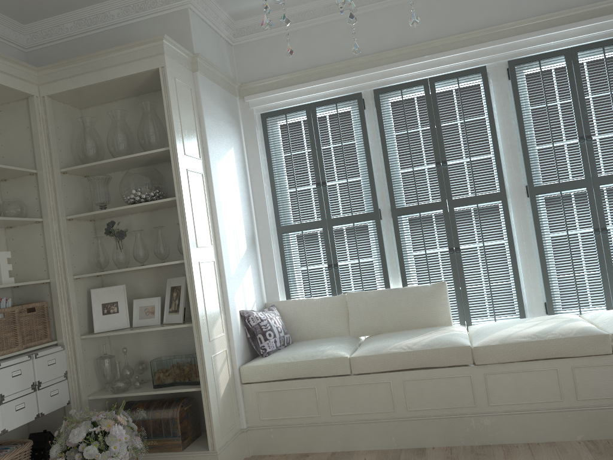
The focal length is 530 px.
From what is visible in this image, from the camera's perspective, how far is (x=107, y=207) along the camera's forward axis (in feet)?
12.8

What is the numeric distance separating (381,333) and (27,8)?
3507 mm

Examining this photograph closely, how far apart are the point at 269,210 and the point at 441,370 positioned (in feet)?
6.35

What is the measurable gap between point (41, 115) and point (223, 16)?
1.63 metres

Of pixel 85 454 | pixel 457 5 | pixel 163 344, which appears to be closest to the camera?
pixel 85 454

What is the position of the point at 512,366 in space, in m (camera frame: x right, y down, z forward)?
(1.26, 0.83, 3.25)

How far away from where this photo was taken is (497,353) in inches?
128

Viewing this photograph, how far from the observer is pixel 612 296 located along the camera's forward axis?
3.79m

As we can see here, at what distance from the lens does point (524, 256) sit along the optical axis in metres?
3.99

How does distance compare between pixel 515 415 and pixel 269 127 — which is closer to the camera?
pixel 515 415

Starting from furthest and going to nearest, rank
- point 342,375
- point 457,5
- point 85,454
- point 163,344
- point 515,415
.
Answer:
point 457,5, point 163,344, point 342,375, point 515,415, point 85,454

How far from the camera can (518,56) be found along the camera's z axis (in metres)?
3.99

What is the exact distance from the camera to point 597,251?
3.81 metres

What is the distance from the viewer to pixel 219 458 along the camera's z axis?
10.7 ft

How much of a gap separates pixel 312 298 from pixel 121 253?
1520mm

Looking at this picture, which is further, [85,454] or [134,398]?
[134,398]

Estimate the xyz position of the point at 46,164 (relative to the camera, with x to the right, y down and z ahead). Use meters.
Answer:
(-1.75, -0.44, 3.58)

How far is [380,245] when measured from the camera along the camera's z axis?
13.8 feet

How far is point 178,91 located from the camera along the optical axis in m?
3.49

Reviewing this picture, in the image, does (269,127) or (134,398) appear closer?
(134,398)

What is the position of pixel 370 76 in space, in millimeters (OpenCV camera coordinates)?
(510, -1228, 4246)

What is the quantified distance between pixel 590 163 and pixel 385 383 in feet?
7.08

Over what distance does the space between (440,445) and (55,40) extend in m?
3.98
